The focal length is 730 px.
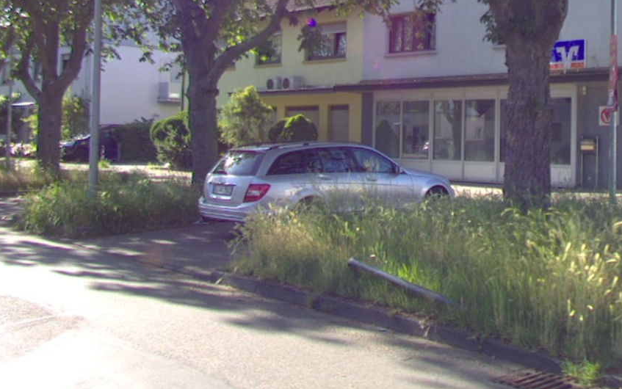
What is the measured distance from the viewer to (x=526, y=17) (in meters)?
8.39

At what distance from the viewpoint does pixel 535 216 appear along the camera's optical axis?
6.93 m

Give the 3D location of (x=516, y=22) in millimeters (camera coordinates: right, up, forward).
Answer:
(2428, 1966, 8258)

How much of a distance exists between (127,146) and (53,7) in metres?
18.7

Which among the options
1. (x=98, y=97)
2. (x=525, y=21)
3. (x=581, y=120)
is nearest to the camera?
(x=525, y=21)

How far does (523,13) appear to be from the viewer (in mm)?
8443

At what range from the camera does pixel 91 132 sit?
3838 centimetres

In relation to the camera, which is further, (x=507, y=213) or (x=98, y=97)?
(x=98, y=97)

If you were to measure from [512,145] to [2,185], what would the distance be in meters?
14.6

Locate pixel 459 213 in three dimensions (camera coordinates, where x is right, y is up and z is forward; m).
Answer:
(1.52, -0.19, 7.38)

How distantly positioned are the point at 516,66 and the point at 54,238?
7532mm

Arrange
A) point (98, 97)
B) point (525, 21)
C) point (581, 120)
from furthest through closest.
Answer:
point (98, 97), point (581, 120), point (525, 21)

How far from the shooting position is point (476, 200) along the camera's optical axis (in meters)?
8.33

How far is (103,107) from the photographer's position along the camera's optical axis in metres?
41.0

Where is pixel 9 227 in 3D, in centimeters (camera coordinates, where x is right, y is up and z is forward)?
(-490, -47, 1352)

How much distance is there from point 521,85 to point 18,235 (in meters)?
8.29

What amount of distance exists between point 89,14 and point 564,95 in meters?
12.6

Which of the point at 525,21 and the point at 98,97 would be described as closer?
the point at 525,21

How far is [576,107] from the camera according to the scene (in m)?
24.7

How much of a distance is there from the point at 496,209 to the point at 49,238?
7248mm

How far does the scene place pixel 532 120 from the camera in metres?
8.52

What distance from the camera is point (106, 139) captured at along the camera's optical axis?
3833 cm

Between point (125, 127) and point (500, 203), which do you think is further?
point (125, 127)
